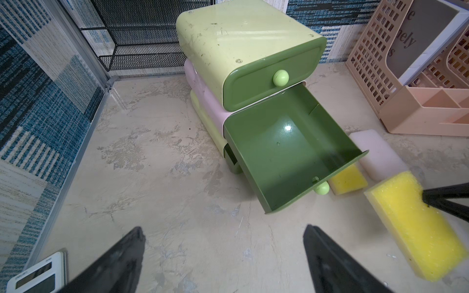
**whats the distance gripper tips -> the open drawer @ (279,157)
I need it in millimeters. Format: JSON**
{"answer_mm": 238}

